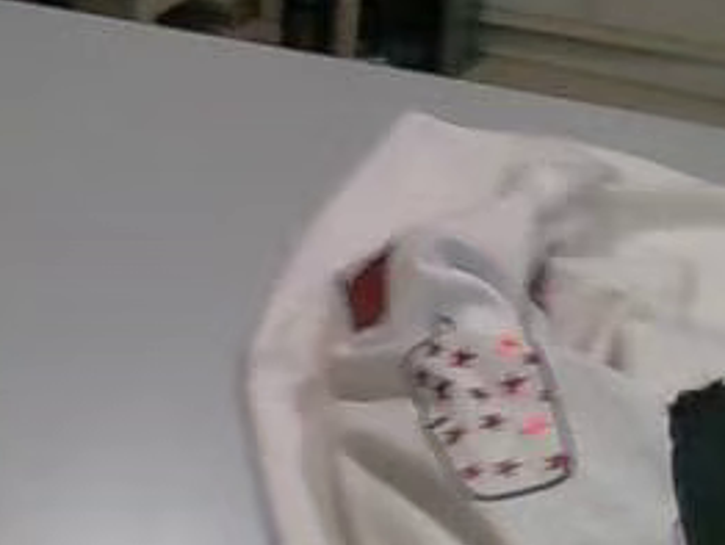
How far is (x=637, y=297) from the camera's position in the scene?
0.346 meters

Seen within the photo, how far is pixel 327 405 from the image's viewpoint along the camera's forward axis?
305 mm

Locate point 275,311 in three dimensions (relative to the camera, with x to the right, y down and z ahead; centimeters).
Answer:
(-2.9, 1.3, 36.0)

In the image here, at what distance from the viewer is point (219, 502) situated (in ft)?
0.932

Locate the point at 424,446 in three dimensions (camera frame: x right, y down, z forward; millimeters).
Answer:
(14, 41, 264)

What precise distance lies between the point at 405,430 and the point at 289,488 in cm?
4.0

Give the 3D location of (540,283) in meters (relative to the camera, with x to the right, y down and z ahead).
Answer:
(0.052, 0.004, 0.343)

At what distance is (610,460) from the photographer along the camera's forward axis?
0.873ft

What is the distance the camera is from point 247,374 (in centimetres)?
33.1

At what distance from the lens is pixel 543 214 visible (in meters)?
0.378

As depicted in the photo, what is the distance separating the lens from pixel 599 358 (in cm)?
30.9

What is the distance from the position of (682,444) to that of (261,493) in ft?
0.642

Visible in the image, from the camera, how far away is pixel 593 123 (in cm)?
51.4

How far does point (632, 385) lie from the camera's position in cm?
29.2

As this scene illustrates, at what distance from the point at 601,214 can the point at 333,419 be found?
15.7 centimetres

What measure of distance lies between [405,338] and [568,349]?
0.044 metres
